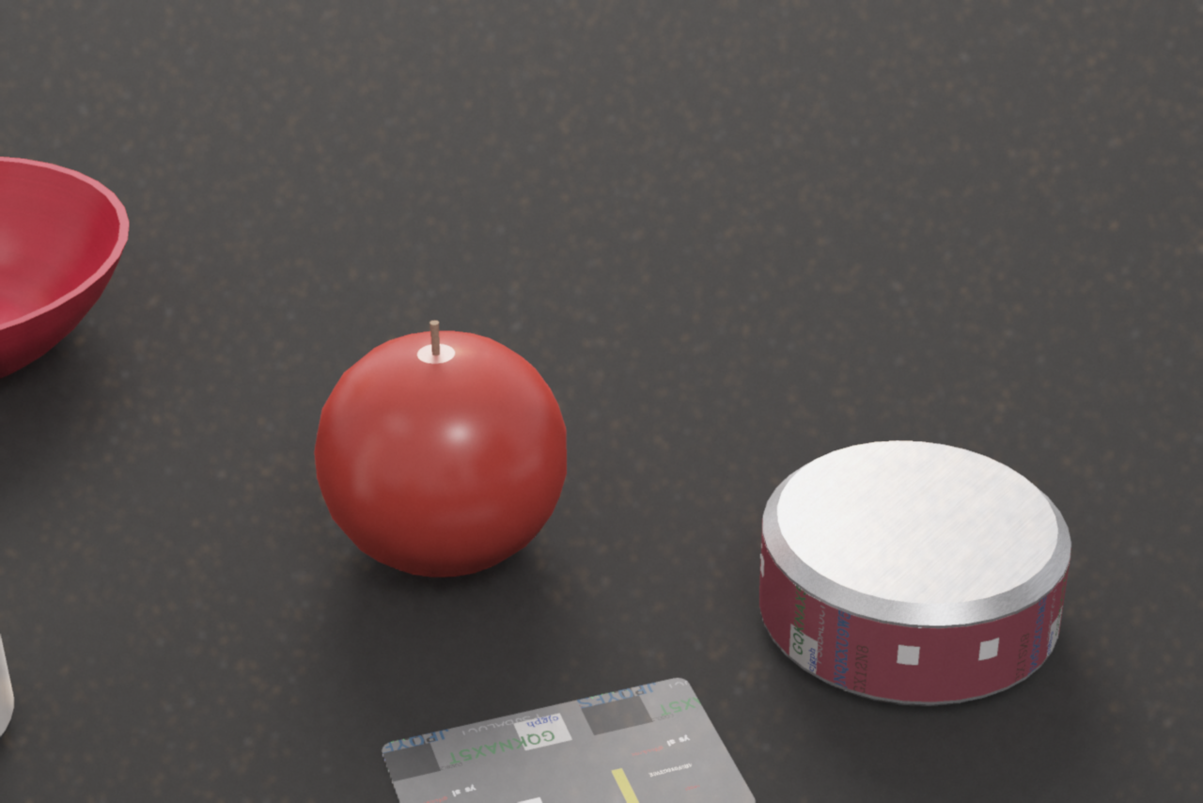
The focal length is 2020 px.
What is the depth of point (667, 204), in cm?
80.0
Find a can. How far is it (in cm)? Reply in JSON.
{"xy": [913, 573], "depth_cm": 53.9}
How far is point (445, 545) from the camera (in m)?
0.565
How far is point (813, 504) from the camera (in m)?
0.566
